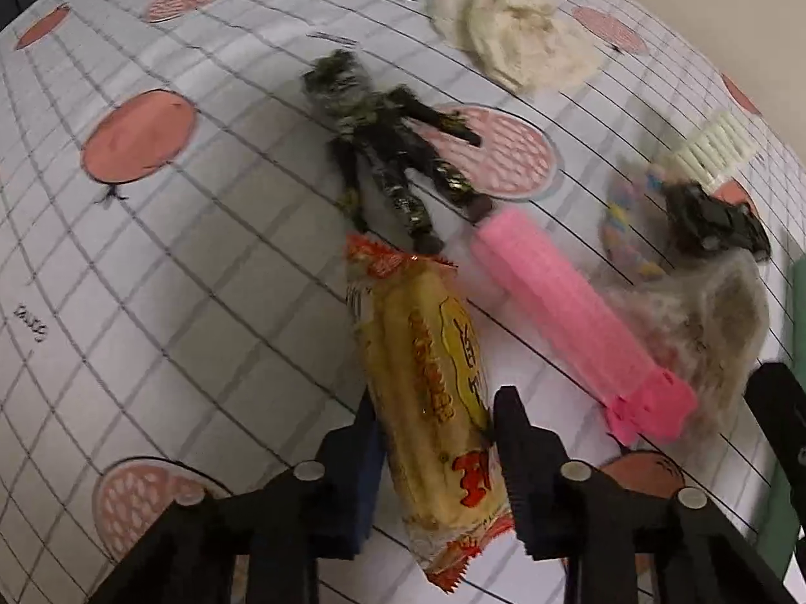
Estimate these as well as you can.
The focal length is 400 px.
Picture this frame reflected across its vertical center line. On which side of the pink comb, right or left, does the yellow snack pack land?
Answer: right
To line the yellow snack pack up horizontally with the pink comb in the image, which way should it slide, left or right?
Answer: right
